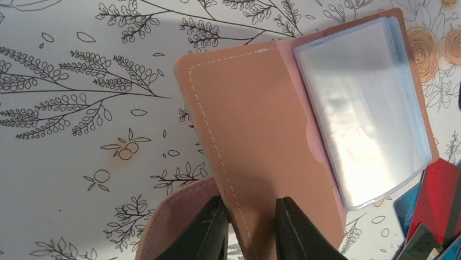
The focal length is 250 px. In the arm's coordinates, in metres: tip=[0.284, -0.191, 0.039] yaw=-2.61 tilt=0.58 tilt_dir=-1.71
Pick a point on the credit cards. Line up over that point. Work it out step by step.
Credit cards: at (445, 198)
Going straight down, the gripper lands at: (253, 210)
Gap right in the picture ≈ 0.163 m
Gap up in the picture ≈ -0.026 m (as if seen from straight overhead; perspective puts the point's pixel above the landing spot)
Picture right, in the arm's axes = (cos(yaw), sin(yaw)) = (cos(-2.61), sin(-2.61)) = (-0.862, -0.507)
Picture up, in the arm's axes = (-sin(yaw), cos(yaw)) = (0.507, -0.862)
Move = gap right · picture right + gap up · picture up = 0.163 · (-0.862, -0.507) + (-0.026) · (0.507, -0.862) = (-0.154, -0.060) m
New position = tip + move = (0.284, -0.191) + (-0.154, -0.060) = (0.130, -0.251) m
Length of the move = √((-0.154)² + (-0.060)²) = 0.165 m
Lined up before the move (within 0.02 m)? 0.165 ≥ 0.02, so no
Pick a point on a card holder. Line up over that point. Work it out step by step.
Card holder: at (262, 126)
Going straight down, the gripper lands at: (253, 210)
Gap right in the picture ≈ 0.007 m
Gap up in the picture ≈ 0.031 m
Picture right, in the arm's axes = (cos(yaw), sin(yaw)) = (cos(-2.61), sin(-2.61)) = (-0.862, -0.507)
Picture up, in the arm's axes = (-sin(yaw), cos(yaw)) = (0.507, -0.862)
Move = gap right · picture right + gap up · picture up = 0.007 · (-0.862, -0.507) + 0.031 · (0.507, -0.862) = (0.010, -0.030) m
New position = tip + move = (0.284, -0.191) + (0.010, -0.030) = (0.294, -0.221) m
Length of the move = √(0.010² + (-0.030)²) = 0.032 m
Lined up before the move (within 0.02 m)? 0.032 ≥ 0.02, so no
